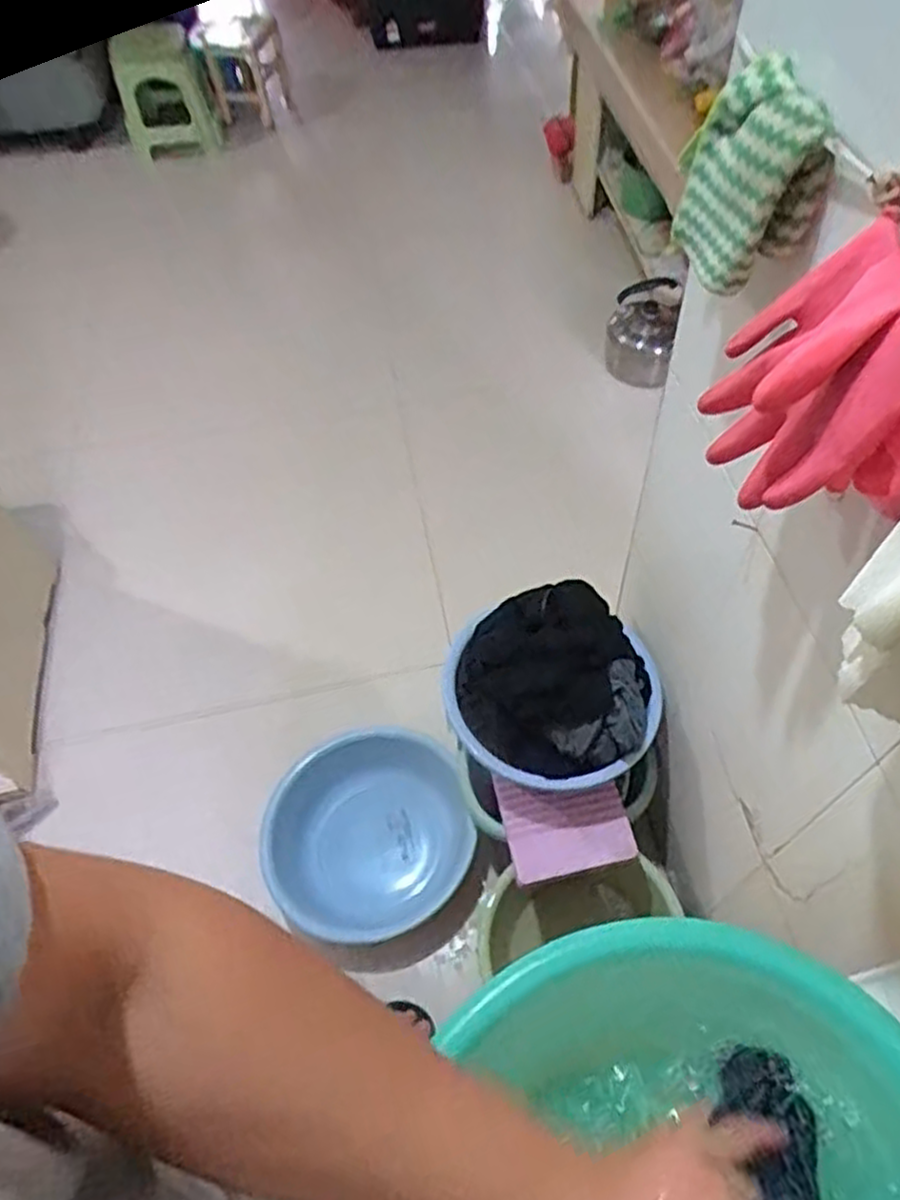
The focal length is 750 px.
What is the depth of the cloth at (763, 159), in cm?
57.2
